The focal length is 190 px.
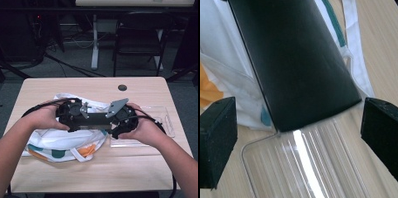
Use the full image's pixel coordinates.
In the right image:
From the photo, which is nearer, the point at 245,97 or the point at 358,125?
the point at 245,97

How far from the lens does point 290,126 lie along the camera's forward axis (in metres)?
0.094

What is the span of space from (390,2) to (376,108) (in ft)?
1.500

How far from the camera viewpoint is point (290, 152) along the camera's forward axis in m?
0.256

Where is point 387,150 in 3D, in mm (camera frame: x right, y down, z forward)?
(38, 22, 86)

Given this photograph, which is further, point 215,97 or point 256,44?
point 215,97

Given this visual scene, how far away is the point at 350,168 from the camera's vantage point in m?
0.280

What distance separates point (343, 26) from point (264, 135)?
0.257 m

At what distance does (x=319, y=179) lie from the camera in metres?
0.260

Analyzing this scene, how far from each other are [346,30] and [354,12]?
4.7cm

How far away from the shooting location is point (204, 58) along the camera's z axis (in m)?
0.175

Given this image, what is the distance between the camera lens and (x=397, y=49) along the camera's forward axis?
15.86 inches

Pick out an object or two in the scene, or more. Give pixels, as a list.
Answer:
- clear ribbed plastic tray [316,166]

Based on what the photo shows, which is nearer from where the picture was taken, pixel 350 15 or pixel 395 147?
pixel 395 147

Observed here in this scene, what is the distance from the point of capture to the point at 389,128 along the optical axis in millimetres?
83

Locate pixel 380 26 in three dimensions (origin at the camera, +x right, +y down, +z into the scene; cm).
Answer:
(17.0, -15.1, 40.8)

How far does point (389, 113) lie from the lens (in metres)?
0.084

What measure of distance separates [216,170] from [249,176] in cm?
17.4
